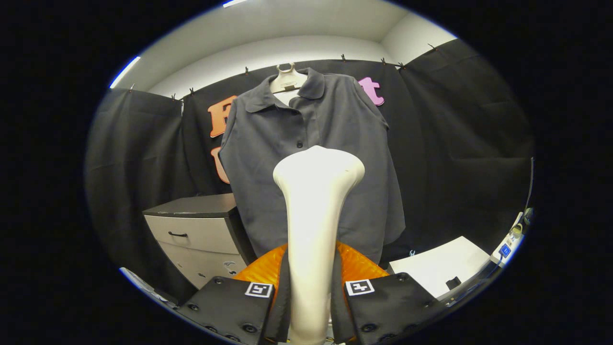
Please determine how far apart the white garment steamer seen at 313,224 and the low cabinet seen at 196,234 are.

55.6cm

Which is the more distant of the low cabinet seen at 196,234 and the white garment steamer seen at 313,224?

the low cabinet

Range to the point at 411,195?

104.7cm

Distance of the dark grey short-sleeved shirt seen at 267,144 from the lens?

41.6cm

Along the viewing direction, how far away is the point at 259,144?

41.7cm

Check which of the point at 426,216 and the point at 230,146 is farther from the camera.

the point at 426,216

